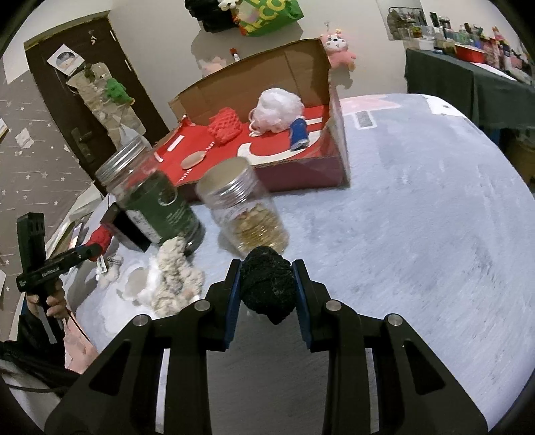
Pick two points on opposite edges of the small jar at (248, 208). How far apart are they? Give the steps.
Actual size ≈ 4.2 cm
Endpoints: (219, 227), (269, 195)
Size in the image = √((269 - 219)² + (227 - 195)²) = 59 px
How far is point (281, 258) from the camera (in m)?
0.11
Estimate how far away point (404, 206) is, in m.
0.14
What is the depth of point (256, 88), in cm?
36.7
